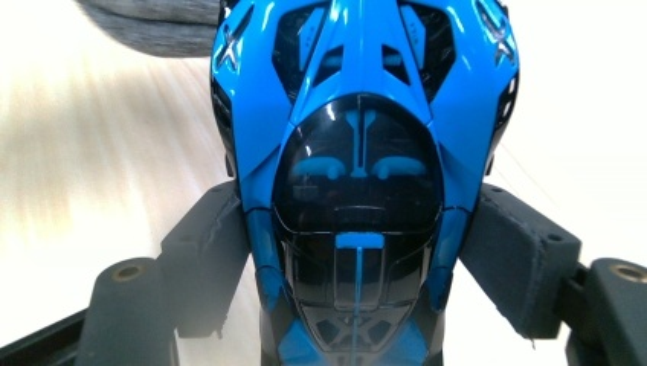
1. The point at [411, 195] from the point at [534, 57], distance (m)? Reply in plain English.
A straight line from the point at [411, 195] to the point at [534, 57] would be 0.242m long.
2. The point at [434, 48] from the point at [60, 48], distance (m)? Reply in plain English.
A straight line from the point at [434, 48] to the point at [60, 48] would be 0.359m long.
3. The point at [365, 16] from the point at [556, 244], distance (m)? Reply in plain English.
A straight line from the point at [365, 16] to the point at [556, 244] would be 0.056m long.
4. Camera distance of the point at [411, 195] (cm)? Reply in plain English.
The point at [411, 195] appears at a camera distance of 7.1cm.
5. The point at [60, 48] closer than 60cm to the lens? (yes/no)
Yes.
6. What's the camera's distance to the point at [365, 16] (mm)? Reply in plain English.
The point at [365, 16] has a depth from the camera of 62mm.
